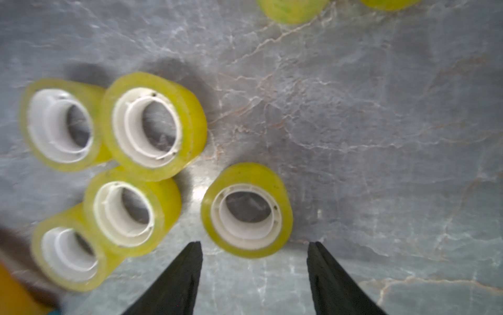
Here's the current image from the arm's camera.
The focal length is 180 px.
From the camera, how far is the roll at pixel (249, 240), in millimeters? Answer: 100 mm
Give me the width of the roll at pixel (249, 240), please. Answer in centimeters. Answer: 5 cm
